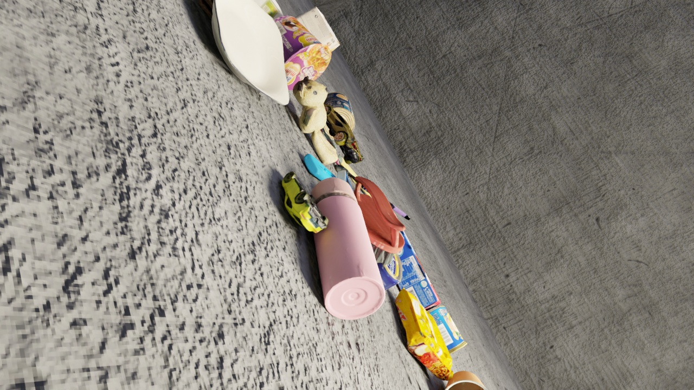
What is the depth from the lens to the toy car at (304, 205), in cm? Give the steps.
Edges: (283, 178), (320, 231)
True span across the line of sight ≈ 7.6 cm
Apparent span = sqrt((320 - 283)^2 + (231 - 178)^2) = 65 px
Focal length ≈ 500 px
Depth = focal length * true span / apparent span = 500 * 7.6 / 65 = 58.5 cm
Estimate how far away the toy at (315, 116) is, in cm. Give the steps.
Edges: (307, 77), (322, 162)
True span across the line of sight ≈ 15.1 cm
Apparent span = sqrt((322 - 307)^2 + (162 - 77)^2) = 86 px
Depth = focal length * true span / apparent span = 500 * 15.1 / 86 = 87.8 cm
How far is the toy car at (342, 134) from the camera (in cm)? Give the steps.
Edges: (326, 105), (357, 162)
True span across the line of sight ≈ 12.6 cm
Apparent span = sqrt((357 - 326)^2 + (162 - 105)^2) = 65 px
Depth = focal length * true span / apparent span = 500 * 12.6 / 65 = 96.9 cm
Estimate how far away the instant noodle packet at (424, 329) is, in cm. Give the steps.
Edges: (401, 289), (442, 380)
True span across the line of sight ≈ 16.0 cm
Apparent span = sqrt((442 - 401)^2 + (380 - 289)^2) = 100 px
Depth = focal length * true span / apparent span = 500 * 16.0 / 100 = 80.0 cm
